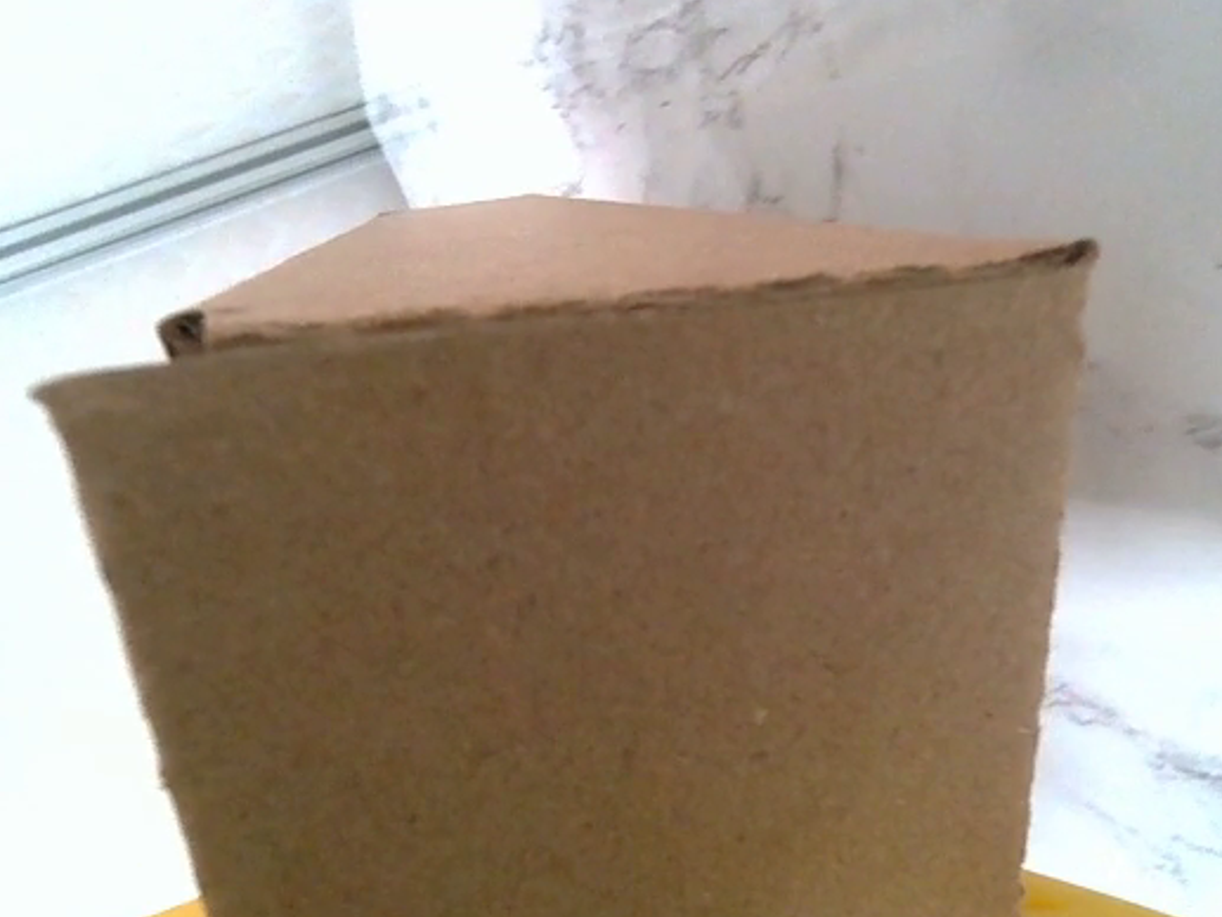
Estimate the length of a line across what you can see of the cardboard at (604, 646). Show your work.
Actual size ≈ 5.4 cm
Endpoints: (128, 646), (1043, 646)
Size in pixels = 1043 - 128 = 915 px
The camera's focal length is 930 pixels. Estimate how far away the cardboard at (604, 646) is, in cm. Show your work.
Depth = focal length · actual size / size in pixels = 930 · 5.4 / 915 = 5.5 cm
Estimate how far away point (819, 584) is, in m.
0.06
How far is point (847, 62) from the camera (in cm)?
18.6
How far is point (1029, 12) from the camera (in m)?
0.14
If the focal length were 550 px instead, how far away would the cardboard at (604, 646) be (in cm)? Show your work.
Depth = focal length · actual size / size in pixels = 550 · 5.4 / 915 = 3.2 cm
